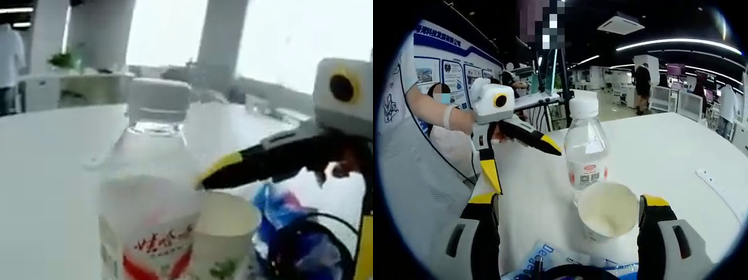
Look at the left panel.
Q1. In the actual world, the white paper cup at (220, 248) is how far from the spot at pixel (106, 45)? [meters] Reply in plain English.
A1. Roughly 5.28 m.

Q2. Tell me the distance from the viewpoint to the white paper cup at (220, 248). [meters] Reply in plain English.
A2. 0.18 m or so.

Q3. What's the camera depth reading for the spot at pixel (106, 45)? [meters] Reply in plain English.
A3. Roughly 4.85 m from the viewpoint.

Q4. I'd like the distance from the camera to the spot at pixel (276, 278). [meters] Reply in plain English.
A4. Somewhere near 0.22 m.

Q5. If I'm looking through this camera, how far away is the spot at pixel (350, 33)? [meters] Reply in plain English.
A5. I'd say 2.10 m.

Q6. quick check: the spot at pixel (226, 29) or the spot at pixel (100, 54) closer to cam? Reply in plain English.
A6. The spot at pixel (226, 29), I think.

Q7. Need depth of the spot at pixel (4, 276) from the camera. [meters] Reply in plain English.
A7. That's 0.19 m.

